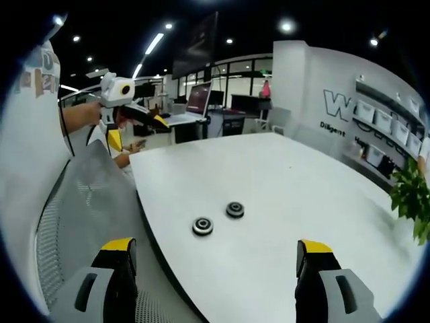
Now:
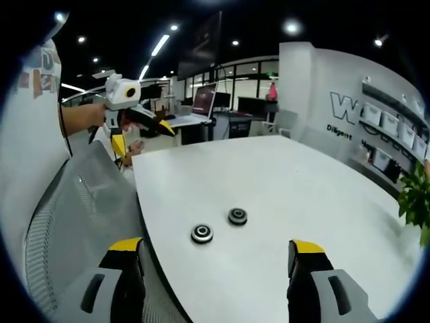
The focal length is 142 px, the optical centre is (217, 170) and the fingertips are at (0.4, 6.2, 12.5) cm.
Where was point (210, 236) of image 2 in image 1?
[210, 229]
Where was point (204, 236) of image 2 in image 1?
[205, 228]
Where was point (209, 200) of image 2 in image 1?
[207, 195]
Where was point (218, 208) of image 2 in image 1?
[215, 203]
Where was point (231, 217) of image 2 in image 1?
[229, 210]
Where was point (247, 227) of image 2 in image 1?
[244, 220]
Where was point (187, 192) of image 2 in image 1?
[185, 188]
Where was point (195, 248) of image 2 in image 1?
[197, 240]
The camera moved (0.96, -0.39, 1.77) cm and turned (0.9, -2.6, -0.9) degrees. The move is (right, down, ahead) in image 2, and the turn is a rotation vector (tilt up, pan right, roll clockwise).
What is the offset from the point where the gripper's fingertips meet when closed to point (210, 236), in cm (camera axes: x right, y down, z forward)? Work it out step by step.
In image 1: (210, 229)
Lens distortion: small
Corrected for the turn = (210, 229) rotated by (-0.9, 2.6, 0.9) degrees = (215, 231)
Shift in x = 215 - 210 = 5 px, too small to triangulate
Estimated depth ~ 24.4 cm
Right of the camera ~ -1.3 cm
Down from the camera ~ 12.4 cm
Offset = (right, down, depth) - fingertips = (-1.3, 12.4, 24.4) - (0.4, 6.2, 12.5) = (-1.7, 6.2, 11.9) cm
Between the fingers? no
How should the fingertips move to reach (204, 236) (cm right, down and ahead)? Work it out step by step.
In image 1: (205, 228)
Lens distortion: small
Corrected for the turn = (205, 228) rotated by (-0.9, 2.6, 0.9) degrees = (210, 230)
Shift in x = 210 - 204 = 6 px, too small to triangulate
Estimated depth ~ 24.2 cm
Right of the camera ~ -2.3 cm
Down from the camera ~ 12.3 cm
Offset = (right, down, depth) - fingertips = (-2.3, 12.3, 24.2) - (0.4, 6.2, 12.5) = (-2.7, 6.1, 11.7) cm
Between the fingers? no
